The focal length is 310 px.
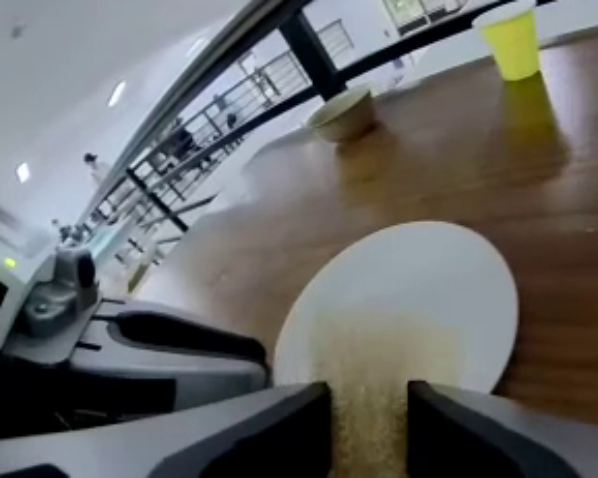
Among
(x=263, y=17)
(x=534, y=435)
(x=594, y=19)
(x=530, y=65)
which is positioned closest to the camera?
(x=534, y=435)

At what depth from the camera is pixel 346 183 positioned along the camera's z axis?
0.358 metres

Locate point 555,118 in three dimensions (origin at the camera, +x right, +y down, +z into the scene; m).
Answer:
(0.218, -0.106, 0.203)

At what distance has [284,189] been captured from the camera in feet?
1.536

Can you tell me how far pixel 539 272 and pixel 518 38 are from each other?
277mm

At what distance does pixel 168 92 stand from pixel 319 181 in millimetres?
815

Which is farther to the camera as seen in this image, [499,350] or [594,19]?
[594,19]

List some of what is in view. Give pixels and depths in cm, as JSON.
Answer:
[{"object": "tan scrub sponge", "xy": [369, 439], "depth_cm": 10.2}, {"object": "plate", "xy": [412, 299], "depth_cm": 18.0}]

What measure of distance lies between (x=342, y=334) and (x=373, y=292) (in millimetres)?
102

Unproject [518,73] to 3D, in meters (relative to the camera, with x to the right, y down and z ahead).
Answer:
(0.243, -0.194, 0.275)

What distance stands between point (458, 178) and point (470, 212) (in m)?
0.048

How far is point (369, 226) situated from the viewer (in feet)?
0.883

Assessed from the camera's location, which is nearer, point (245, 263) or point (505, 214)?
point (505, 214)

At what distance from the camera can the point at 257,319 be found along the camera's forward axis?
0.914 feet

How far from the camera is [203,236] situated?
21.88 inches

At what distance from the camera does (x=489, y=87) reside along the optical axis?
12.18 inches

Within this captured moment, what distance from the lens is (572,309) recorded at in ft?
0.370

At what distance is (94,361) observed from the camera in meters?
0.138
